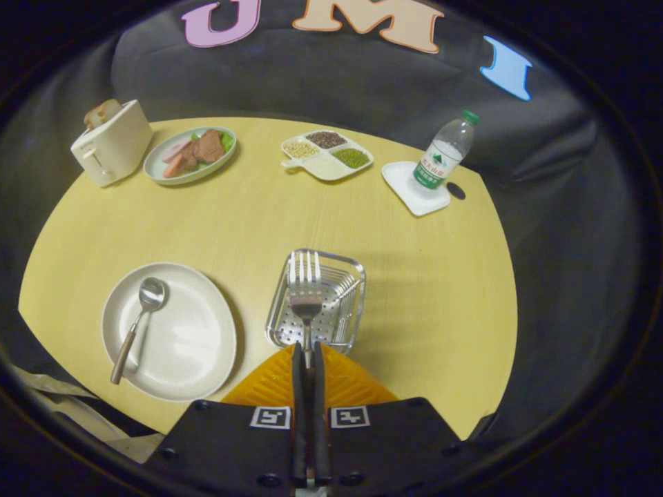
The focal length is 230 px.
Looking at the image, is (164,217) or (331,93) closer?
(164,217)

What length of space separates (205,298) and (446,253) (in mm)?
398

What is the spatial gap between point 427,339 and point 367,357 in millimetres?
102

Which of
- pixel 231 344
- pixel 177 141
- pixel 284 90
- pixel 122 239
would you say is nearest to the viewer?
pixel 231 344

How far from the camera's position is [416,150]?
53.1 cm

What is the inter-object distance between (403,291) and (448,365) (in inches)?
6.49

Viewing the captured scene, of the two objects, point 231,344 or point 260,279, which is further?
point 260,279

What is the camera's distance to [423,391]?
25.3cm

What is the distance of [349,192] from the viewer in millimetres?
401

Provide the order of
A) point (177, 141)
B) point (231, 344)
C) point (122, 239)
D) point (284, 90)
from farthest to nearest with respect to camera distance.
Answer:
1. point (284, 90)
2. point (177, 141)
3. point (122, 239)
4. point (231, 344)

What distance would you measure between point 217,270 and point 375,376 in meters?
0.28

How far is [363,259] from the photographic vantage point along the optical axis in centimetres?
34.2

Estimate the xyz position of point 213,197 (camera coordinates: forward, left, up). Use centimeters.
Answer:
(35.5, 20.8, 10.7)

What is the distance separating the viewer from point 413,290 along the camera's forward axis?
0.33 metres

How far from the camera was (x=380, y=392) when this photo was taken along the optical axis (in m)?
0.08

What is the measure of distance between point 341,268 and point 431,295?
0.16 meters

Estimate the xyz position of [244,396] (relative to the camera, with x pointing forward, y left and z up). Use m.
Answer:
(0.071, 0.035, -0.072)

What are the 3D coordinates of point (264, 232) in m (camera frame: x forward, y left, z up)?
(0.337, 0.102, 0.028)

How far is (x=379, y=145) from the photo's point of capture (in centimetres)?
50.7

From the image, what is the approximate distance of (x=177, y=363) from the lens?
0.21 metres

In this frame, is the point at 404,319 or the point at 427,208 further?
the point at 427,208

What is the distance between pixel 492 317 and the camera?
1.089ft

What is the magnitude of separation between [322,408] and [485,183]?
0.74 meters
